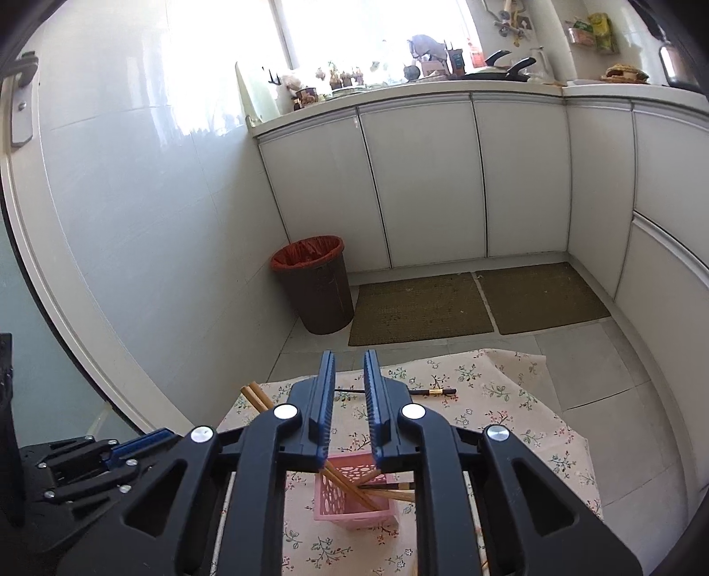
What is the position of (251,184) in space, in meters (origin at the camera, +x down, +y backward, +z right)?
(-0.380, -0.864, -0.343)

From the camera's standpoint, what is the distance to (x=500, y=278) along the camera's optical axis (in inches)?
39.58

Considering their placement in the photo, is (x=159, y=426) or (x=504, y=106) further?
(x=504, y=106)

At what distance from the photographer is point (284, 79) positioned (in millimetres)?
1099

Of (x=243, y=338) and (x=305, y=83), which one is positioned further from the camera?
(x=305, y=83)

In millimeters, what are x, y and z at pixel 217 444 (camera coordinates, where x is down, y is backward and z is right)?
(45, -66, -39)

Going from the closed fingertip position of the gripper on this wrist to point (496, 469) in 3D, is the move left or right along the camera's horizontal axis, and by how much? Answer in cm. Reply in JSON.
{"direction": "right", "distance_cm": 3.7}

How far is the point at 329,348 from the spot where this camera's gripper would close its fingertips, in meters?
0.816

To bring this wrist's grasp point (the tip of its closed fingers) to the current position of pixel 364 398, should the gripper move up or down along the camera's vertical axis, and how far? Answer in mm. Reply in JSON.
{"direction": "down", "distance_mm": 128}

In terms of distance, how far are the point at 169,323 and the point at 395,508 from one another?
1.845ft

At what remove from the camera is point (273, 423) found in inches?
2.92

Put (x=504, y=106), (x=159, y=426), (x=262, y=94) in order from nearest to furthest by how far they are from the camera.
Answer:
(x=159, y=426) < (x=504, y=106) < (x=262, y=94)

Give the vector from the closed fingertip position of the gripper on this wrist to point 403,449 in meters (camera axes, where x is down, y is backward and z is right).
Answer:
(0.009, 0.060, 0.015)

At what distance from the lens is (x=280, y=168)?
0.941m

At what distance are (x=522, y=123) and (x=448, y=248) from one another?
1.919 feet

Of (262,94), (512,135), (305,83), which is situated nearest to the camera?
(512,135)

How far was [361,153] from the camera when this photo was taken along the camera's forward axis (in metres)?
0.866

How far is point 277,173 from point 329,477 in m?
1.004

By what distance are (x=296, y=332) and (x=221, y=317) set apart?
1.301 ft

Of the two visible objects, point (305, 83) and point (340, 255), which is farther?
point (305, 83)

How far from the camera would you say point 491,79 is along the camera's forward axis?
69.5 cm

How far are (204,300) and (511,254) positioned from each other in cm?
111.1

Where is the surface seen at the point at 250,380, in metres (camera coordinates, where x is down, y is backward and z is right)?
(0.268, -0.773, -0.306)

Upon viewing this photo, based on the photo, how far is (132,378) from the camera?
0.298m

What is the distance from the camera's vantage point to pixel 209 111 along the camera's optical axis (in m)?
0.623

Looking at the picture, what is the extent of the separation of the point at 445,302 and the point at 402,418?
96.0cm

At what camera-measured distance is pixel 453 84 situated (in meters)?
0.656
